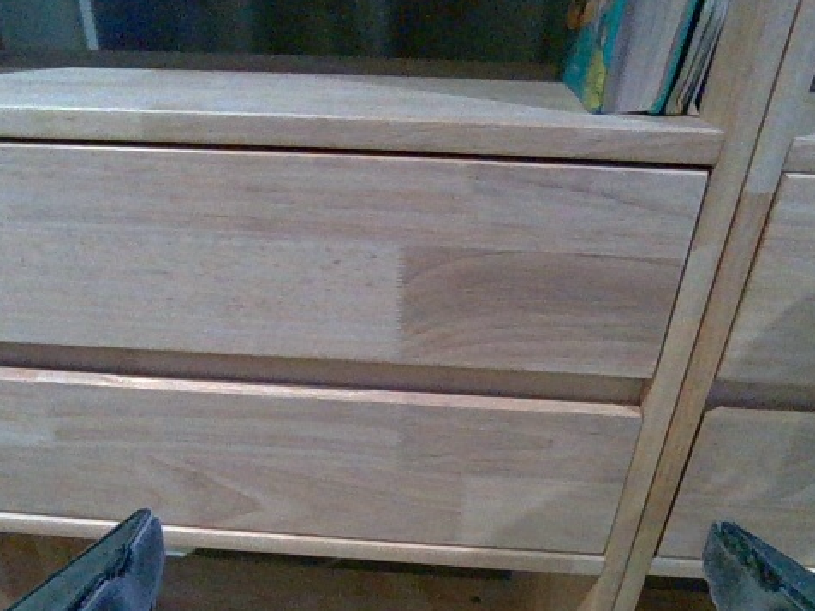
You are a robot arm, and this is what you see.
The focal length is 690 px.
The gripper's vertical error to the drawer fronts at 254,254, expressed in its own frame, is 2.3 inches down.
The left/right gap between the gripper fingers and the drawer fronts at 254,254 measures 3.0 inches left.
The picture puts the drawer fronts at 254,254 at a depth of 15.9 inches.
